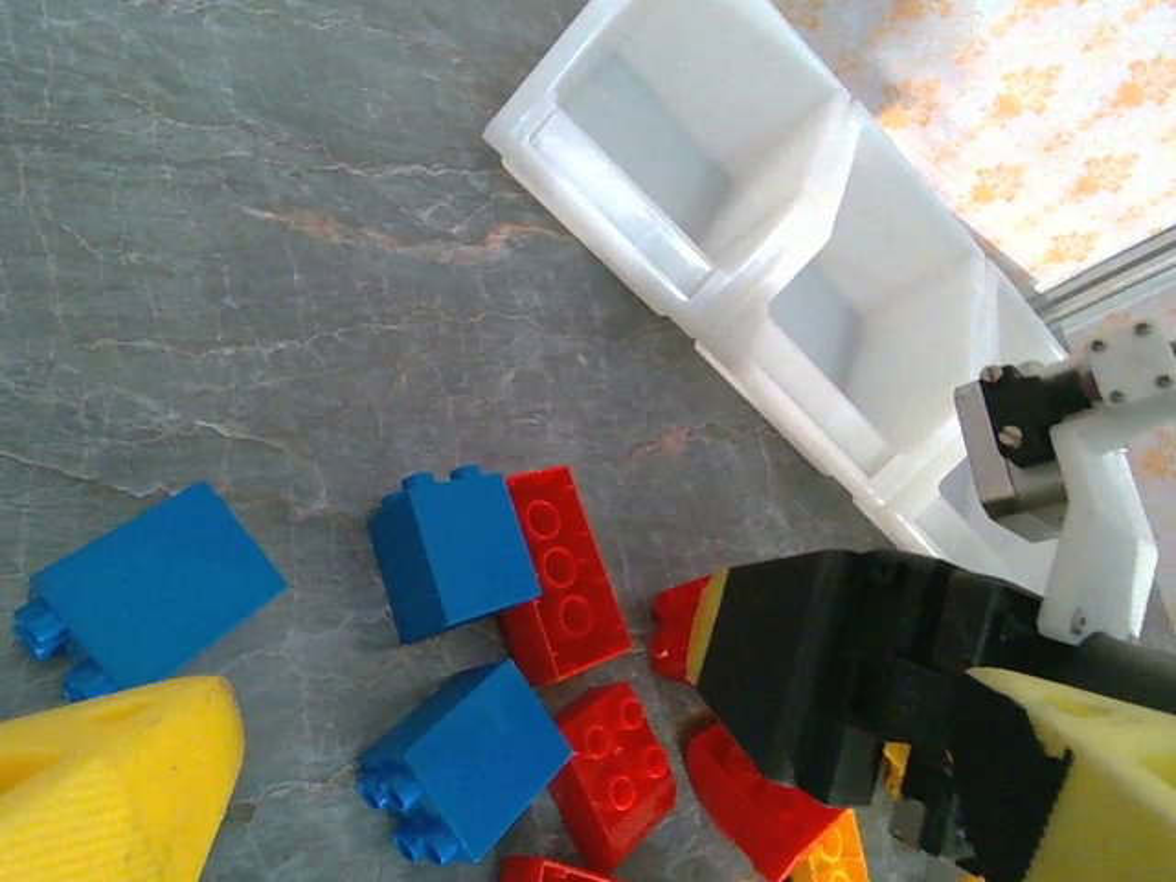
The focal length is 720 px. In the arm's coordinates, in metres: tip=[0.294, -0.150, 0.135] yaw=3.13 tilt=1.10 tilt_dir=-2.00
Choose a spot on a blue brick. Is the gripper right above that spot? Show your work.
Blue brick: pixel (467, 761)
Going straight down, the gripper lands at: (288, 771)
Error right in the image ~ 0.033 m
Error up in the image ~ 0.002 m
Image right, in the arm's axes = (cos(yaw), sin(yaw)) = (cos(3.13), sin(3.13)) = (-1.000, 0.012)
Image up, in the arm's axes = (-sin(yaw), cos(yaw)) = (-0.012, -1.000)
Move = error right * image right + error up * image up = 0.033 * (-1.000, 0.012) + 0.002 * (-0.012, -1.000) = (-0.033, -0.002) m
New position = tip + move = (0.294, -0.150) + (-0.033, -0.002) = (0.261, -0.152) m
Distance to move = sqrt((-0.033)**2 + (-0.002)**2) = 0.033 m
Lined up (within 0.02 m)? 0.033 >= 0.02, so no
